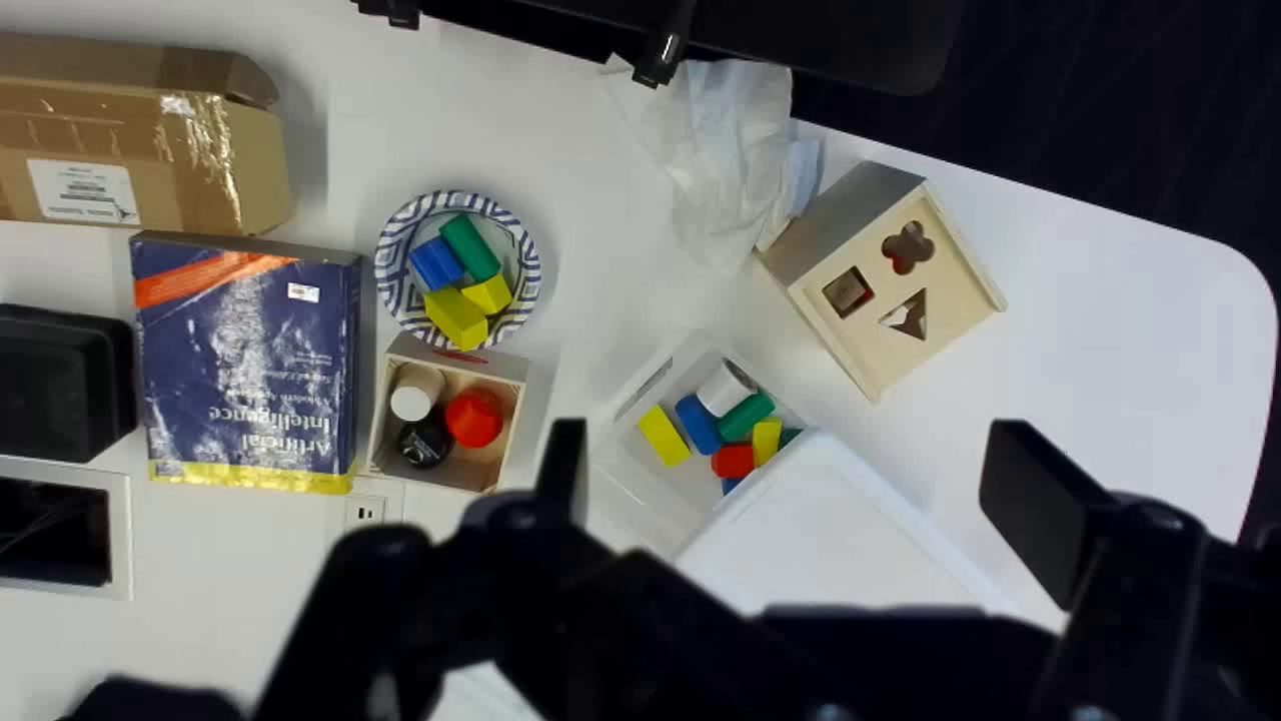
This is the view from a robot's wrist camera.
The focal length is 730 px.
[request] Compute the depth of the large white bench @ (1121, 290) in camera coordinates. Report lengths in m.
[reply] Around 0.771 m.
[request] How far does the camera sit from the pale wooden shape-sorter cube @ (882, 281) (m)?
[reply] Around 0.623 m.
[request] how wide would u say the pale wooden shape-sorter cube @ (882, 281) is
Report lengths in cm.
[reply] Around 14.2 cm.
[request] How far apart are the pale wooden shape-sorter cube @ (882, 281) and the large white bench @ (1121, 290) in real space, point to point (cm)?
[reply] Around 33.2 cm.
